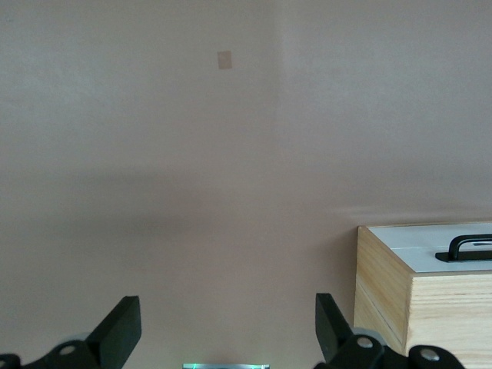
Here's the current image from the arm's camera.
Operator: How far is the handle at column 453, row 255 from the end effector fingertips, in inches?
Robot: ~16.6 in
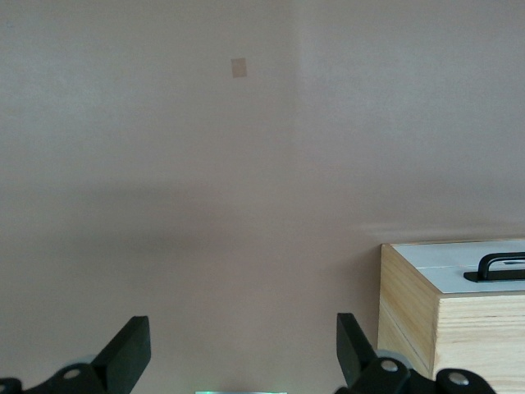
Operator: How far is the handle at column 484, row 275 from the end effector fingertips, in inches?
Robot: ~16.6 in
